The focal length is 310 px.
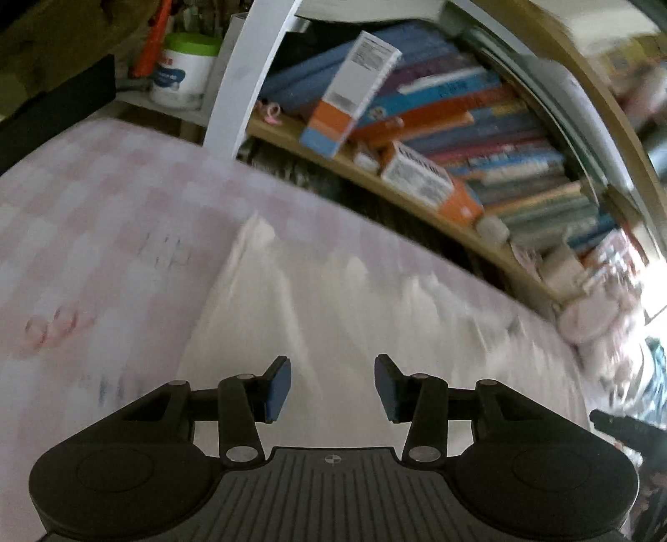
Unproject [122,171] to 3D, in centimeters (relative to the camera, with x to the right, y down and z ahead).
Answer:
(-19.5, -10.6, 22.4)

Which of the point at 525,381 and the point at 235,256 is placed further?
the point at 525,381

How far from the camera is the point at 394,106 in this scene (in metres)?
0.337

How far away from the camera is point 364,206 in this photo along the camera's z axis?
0.461 metres

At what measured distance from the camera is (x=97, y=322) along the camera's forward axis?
0.480 ft

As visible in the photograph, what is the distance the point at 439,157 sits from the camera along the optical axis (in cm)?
37.8

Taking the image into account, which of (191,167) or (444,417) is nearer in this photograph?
(444,417)

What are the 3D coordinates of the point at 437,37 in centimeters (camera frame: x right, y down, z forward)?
(12.4, -30.1, 27.2)

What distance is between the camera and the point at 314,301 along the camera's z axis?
241 mm

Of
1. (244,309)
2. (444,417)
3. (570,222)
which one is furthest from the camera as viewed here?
(570,222)

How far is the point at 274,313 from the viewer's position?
0.710ft

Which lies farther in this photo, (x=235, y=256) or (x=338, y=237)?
(x=338, y=237)

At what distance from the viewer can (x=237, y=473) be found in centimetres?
5.2

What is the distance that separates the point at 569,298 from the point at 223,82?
63.4 centimetres

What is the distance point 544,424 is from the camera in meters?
0.061

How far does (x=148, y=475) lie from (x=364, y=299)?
22.8 centimetres

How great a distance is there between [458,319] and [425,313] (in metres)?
0.051

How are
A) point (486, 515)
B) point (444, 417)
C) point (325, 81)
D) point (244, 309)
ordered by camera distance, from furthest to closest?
point (325, 81) → point (244, 309) → point (444, 417) → point (486, 515)

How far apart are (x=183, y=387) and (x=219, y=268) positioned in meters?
0.141

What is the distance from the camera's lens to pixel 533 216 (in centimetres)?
42.5

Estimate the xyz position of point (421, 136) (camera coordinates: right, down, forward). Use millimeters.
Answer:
(113, -196, 363)

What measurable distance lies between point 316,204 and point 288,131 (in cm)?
9.6

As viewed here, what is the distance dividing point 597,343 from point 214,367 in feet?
1.990
